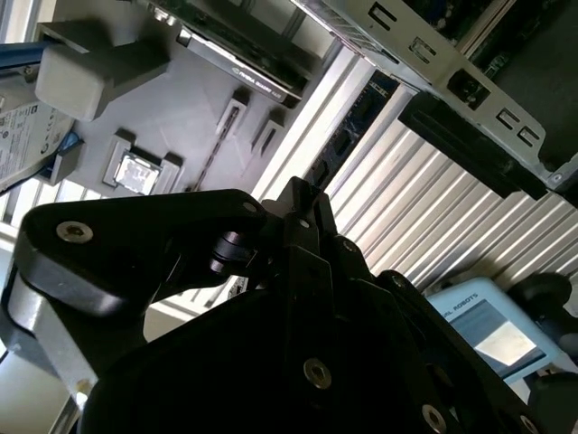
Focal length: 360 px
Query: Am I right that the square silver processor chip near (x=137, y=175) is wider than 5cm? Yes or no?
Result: no
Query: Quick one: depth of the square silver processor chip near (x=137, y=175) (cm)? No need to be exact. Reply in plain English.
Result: The camera is separated from the square silver processor chip near (x=137, y=175) by 33cm.
